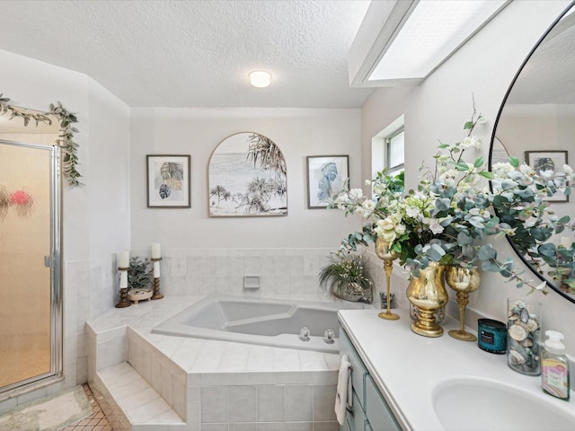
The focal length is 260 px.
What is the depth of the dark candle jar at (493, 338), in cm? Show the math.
Edge pixels: (492, 318), (492, 353)
True size ≈ 12.1 cm
Size in the image = 353 - 318 = 35 px
Depth = focal length * true size / size in the image = 260 * 12.1 / 35 = 89.9 cm
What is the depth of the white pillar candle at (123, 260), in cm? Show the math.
Edge pixels: (123, 250), (123, 268)
True size ≈ 16.4 cm
Size in the image = 268 - 250 = 18 px
Depth = focal length * true size / size in the image = 260 * 16.4 / 18 = 236.9 cm
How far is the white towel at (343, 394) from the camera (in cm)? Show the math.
Edge pixels: (347, 356), (340, 425)
True size ≈ 30.6 cm
Size in the image = sqrt((347 - 340)^2 + (425 - 356)^2) = 69 px
Depth = focal length * true size / size in the image = 260 * 30.6 / 69 = 115.3 cm
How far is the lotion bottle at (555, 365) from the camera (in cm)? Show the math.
Edge pixels: (554, 330), (556, 398)
True size ≈ 17.8 cm
Size in the image = sqrt((556 - 554)^2 + (398 - 330)^2) = 68 px
Depth = focal length * true size / size in the image = 260 * 17.8 / 68 = 68.1 cm
